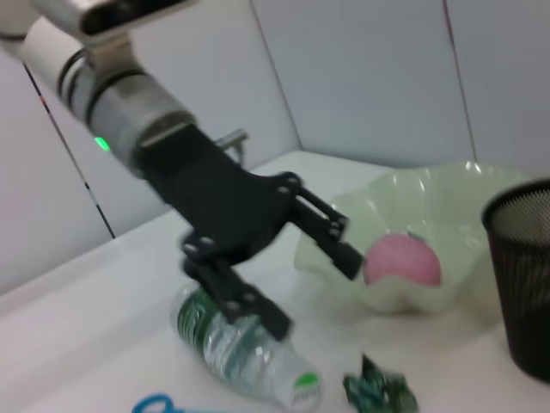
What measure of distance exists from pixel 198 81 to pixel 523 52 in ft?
1.742

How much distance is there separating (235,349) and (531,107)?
36.5 centimetres

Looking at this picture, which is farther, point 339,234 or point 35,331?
point 35,331

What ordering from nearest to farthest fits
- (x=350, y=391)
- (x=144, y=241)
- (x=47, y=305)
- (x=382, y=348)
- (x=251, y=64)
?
(x=350, y=391) → (x=382, y=348) → (x=47, y=305) → (x=144, y=241) → (x=251, y=64)

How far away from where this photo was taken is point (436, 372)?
36.7 cm

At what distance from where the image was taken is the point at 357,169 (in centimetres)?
77.5

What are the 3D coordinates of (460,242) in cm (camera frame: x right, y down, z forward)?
(17.1, 3.3, 49.8)

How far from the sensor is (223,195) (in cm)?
32.2

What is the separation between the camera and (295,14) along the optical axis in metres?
0.783

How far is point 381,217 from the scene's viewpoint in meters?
0.543

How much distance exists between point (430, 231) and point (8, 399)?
0.450m

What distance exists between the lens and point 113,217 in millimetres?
872

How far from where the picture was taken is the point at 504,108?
1.771ft

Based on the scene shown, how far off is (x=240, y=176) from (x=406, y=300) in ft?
0.564

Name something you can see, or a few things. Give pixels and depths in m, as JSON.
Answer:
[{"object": "pale fruit plate", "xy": [447, 207], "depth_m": 0.527}, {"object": "pink peach", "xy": [403, 261], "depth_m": 0.412}]

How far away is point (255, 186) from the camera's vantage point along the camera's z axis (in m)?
0.330

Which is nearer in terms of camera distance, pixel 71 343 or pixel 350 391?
pixel 350 391

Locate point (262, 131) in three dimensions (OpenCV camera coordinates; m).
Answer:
(-0.033, -0.138, 0.940)
